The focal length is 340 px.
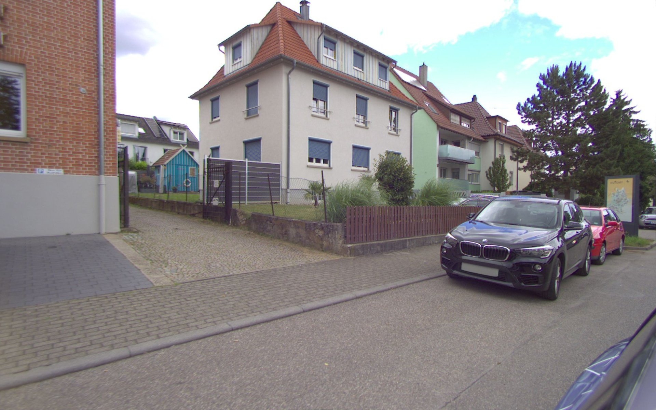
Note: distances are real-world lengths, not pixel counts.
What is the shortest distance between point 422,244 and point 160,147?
42156mm

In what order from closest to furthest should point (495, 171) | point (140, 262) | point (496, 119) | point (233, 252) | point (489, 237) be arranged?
point (489, 237), point (140, 262), point (233, 252), point (495, 171), point (496, 119)

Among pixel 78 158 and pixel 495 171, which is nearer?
pixel 78 158

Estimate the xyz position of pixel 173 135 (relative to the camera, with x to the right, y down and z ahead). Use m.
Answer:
(-20.02, -8.42, 45.25)

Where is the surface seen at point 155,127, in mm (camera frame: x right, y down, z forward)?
(-22259, -9313, 44970)

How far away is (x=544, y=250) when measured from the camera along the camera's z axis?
208 inches

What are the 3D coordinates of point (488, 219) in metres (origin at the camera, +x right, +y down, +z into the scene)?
(3.18, 0.35, 6.55)

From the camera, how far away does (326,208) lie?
9.11 meters

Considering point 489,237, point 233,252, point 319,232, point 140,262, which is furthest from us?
point 319,232

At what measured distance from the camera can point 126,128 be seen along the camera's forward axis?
4078 cm

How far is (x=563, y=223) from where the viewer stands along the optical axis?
589 centimetres

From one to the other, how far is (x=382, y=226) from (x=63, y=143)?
819 cm

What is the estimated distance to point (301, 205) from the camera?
13.5 m

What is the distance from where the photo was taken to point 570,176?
25386 millimetres

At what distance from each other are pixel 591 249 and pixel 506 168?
3027cm

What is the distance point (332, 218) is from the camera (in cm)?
881

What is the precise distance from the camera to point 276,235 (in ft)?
32.0

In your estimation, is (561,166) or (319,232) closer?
(319,232)

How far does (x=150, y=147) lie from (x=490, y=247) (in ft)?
148

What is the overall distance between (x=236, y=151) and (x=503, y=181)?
27.9 meters

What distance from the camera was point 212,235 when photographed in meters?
9.57

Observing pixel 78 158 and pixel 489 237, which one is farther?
pixel 78 158

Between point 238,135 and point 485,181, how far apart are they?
28.4m
